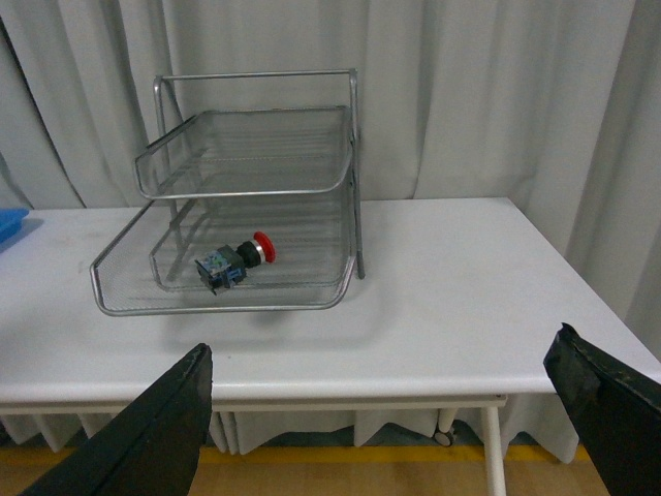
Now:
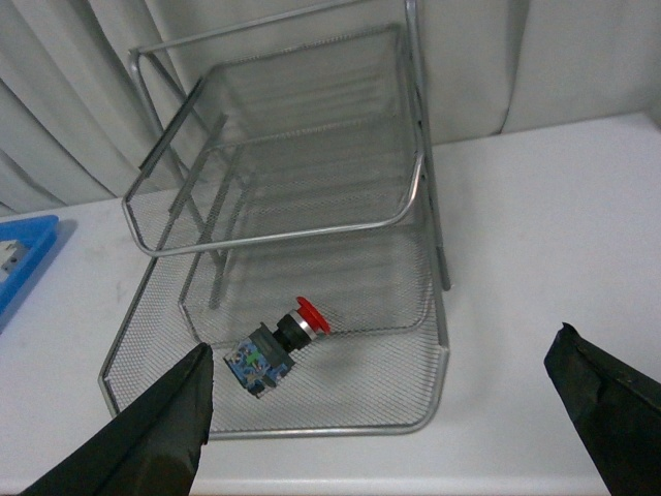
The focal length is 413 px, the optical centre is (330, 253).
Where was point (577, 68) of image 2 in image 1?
[461, 156]
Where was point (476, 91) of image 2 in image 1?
[395, 162]
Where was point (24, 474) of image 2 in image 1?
out of view
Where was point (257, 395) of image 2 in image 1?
[215, 291]
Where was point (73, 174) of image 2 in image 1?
[55, 179]
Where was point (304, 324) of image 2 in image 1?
[259, 248]
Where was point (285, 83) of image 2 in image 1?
[258, 129]
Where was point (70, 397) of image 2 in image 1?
[20, 333]
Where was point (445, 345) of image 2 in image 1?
[354, 253]
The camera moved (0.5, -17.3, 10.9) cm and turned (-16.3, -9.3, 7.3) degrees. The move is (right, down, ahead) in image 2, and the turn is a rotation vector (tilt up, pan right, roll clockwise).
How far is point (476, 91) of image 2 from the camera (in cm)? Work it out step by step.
In image 1: (395, 162)
Lens distortion: small
Without the rotation = (395, 162) rotated by (16.3, 9.3, -7.3) degrees = (456, 6)
Disparity in y = 6 - 91 = -85 px
Pixels from centre = 6 - 253 = -247 px
Depth = (focal length × move down - pixels from centre × move ahead) / disparity = (413 × (-17.3) - (-247) × 10.9) / (-85) = (-7144.9 - (-2692.3)) / (-85) = -4452.6 / (-85) = 52.4 cm
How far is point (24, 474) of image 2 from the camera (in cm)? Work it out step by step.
In image 1: out of view, so can't triangulate
Estimated depth ≈ 40.9 cm
